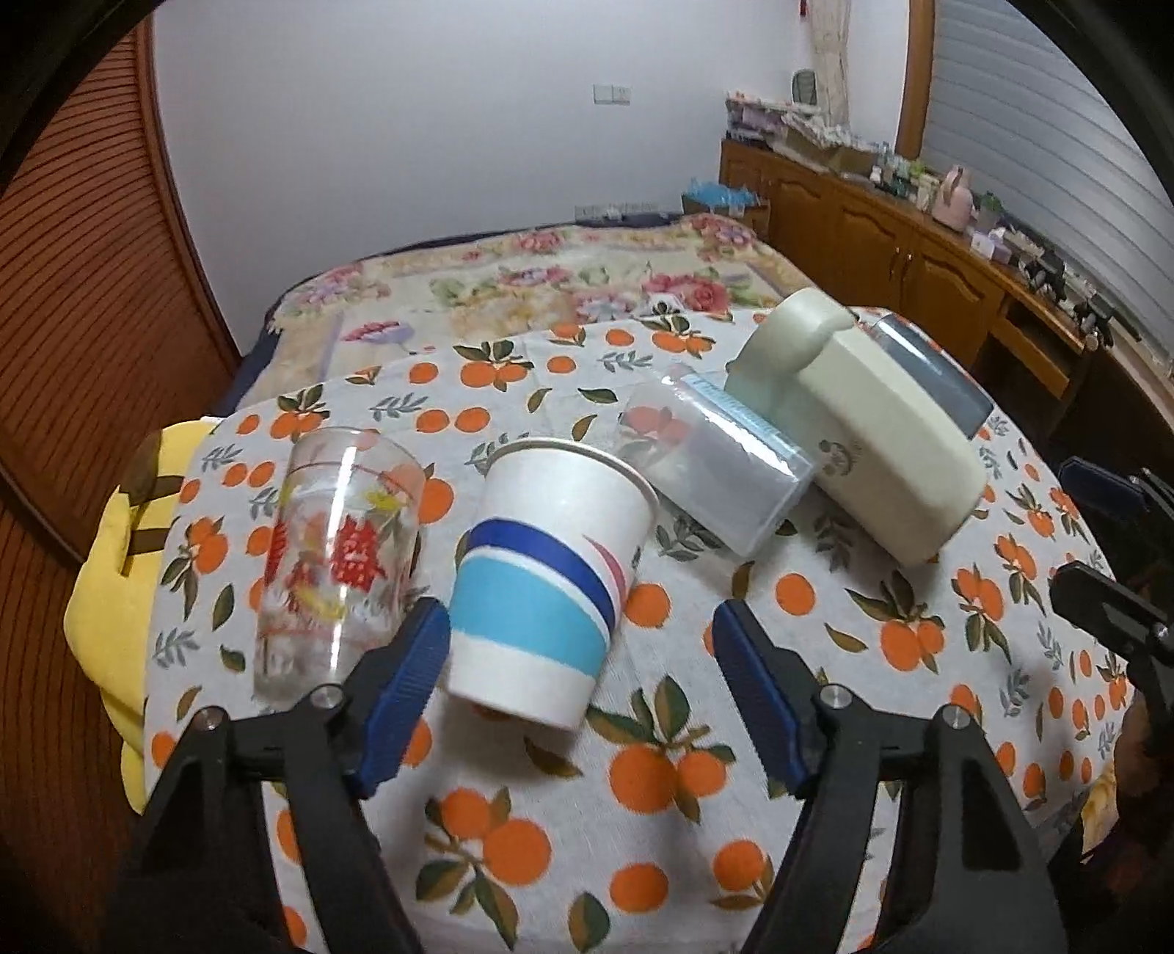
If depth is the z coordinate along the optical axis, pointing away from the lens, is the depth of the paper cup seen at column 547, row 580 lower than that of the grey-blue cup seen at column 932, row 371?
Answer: Yes
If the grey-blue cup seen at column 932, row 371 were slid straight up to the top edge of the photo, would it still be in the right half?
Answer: Yes
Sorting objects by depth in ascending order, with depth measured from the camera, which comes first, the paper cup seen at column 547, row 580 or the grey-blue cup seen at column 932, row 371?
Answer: The paper cup
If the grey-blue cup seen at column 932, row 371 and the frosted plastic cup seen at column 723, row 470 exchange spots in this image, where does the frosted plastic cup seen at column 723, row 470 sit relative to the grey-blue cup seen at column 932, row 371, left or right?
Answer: Right
